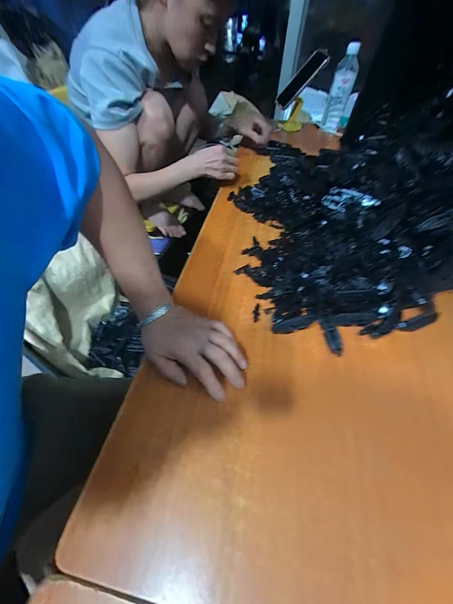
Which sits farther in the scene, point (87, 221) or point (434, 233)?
point (434, 233)

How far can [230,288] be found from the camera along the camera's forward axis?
1.409 feet

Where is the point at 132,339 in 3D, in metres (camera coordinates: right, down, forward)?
(-0.356, 0.142, 0.906)

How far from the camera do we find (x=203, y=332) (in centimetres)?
33.7

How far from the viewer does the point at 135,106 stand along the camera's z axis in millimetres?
527

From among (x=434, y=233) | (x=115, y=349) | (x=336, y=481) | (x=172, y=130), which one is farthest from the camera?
(x=115, y=349)

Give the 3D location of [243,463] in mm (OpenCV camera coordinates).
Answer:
(20, 188, 278)

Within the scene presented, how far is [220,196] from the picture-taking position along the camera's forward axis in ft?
1.98

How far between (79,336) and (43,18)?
6.474 feet

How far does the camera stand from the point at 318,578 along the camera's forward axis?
229 millimetres

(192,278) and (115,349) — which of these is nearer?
(192,278)

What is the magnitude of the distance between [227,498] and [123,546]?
0.11 metres

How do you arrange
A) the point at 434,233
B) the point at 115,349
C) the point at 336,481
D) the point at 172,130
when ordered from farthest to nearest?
the point at 115,349 > the point at 172,130 > the point at 434,233 > the point at 336,481

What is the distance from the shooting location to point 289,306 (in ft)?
1.26

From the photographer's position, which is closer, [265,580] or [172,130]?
[265,580]

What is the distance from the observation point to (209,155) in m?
0.55

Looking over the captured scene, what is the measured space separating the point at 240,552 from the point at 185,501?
0.07 metres

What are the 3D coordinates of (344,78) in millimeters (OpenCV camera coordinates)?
(388, -736, 786)

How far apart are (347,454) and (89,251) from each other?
949mm

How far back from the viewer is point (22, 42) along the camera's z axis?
151.7cm

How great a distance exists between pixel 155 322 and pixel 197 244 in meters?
0.23

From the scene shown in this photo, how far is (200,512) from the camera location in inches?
9.91

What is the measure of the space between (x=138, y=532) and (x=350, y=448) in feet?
0.83
